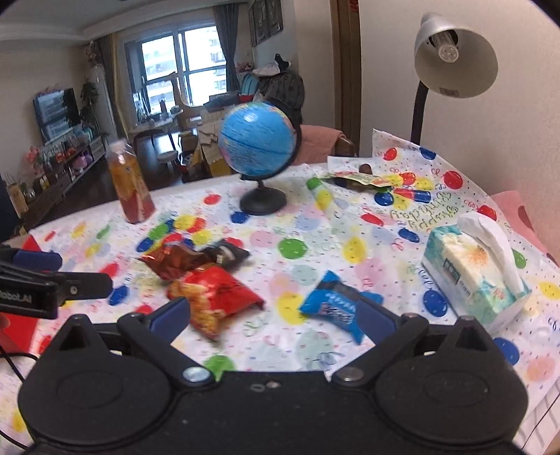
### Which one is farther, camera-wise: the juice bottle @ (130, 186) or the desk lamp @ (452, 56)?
Probably the juice bottle.

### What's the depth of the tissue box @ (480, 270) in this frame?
The depth is 24.1 cm.

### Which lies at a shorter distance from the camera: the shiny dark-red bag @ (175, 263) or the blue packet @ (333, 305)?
The blue packet is closer to the camera.

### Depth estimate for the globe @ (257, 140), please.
Its depth is about 40.1 cm.

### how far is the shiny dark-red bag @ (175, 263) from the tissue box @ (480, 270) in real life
39.2 cm or so.

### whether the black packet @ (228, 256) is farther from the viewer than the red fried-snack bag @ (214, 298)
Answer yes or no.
Yes.

